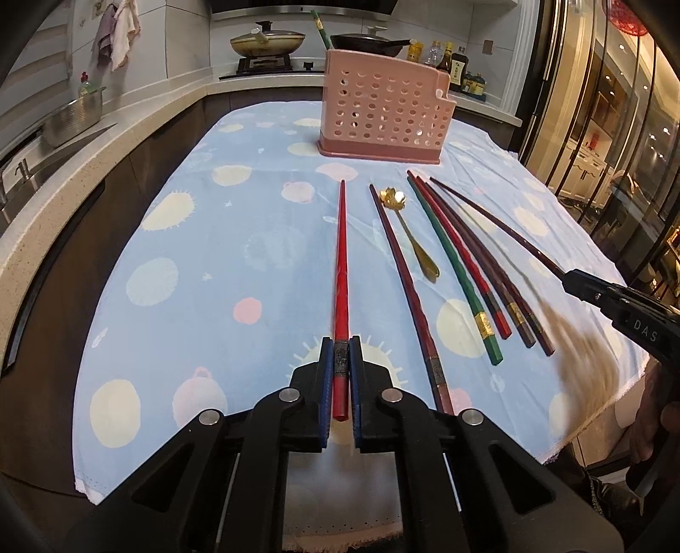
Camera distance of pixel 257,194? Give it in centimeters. Around 24.6 cm.
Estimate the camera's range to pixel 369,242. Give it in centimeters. Around 21.3 cm.
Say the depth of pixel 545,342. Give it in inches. Around 6.2 in.
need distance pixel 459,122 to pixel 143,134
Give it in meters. Around 0.762 m.
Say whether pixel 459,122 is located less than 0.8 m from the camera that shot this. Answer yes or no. Yes.
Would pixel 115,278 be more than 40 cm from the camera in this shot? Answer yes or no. No.
